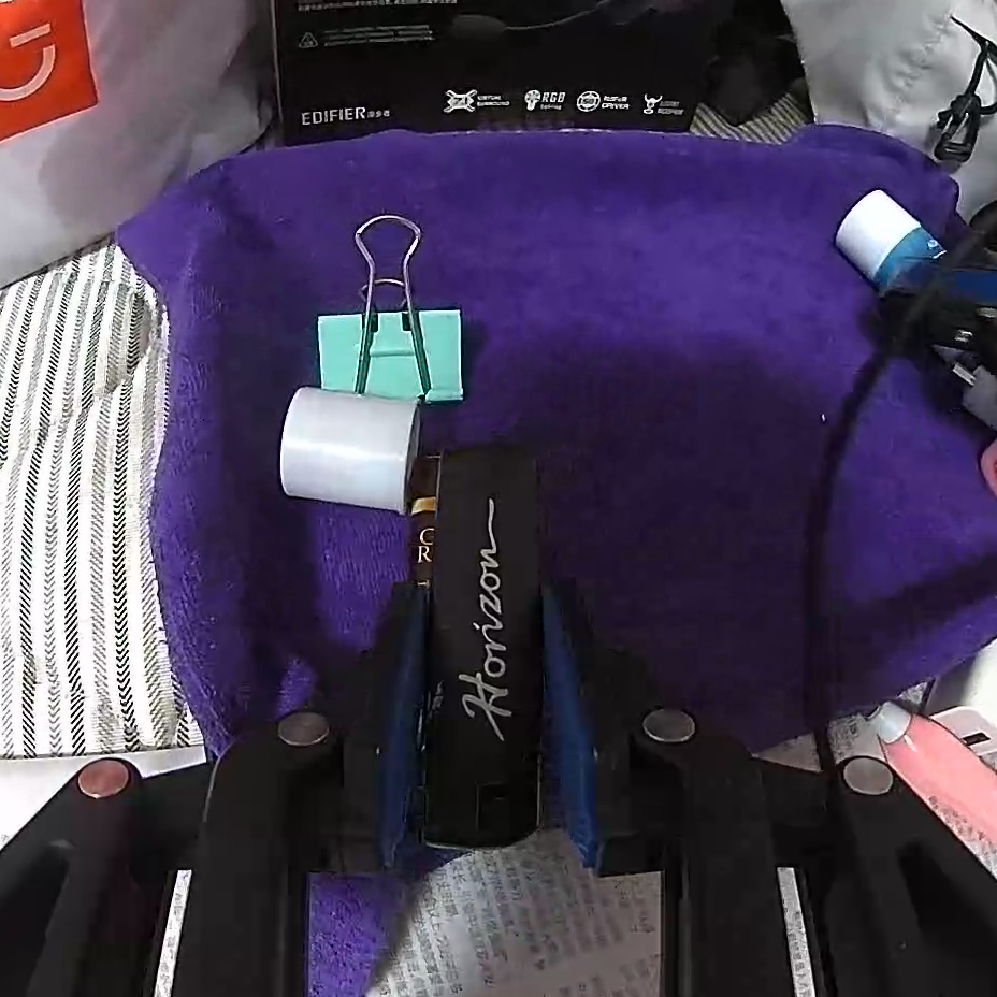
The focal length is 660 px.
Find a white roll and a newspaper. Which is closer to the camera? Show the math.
White roll: pixel (345, 446), depth: about 15.5 cm
Newspaper: pixel (524, 965), depth: about 11.8 cm
Depths: 11.8 < 15.5
Answer: newspaper
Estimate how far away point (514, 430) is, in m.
0.19
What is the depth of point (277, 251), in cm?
20.6
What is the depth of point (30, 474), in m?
0.17
